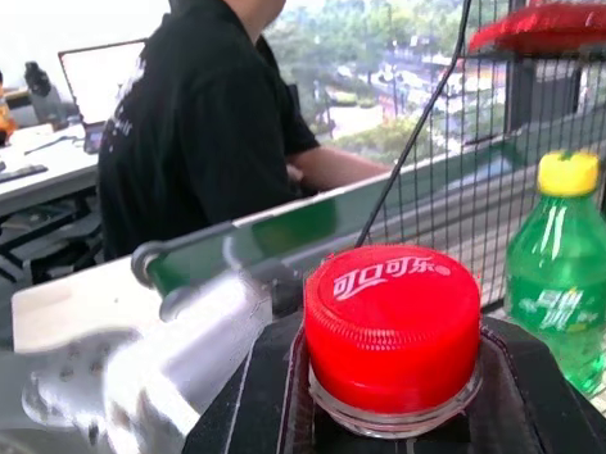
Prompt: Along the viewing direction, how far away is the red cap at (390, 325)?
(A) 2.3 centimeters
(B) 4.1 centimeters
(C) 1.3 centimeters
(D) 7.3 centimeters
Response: (D) 7.3 centimeters

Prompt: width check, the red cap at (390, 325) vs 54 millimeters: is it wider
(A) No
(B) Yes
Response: (A) No

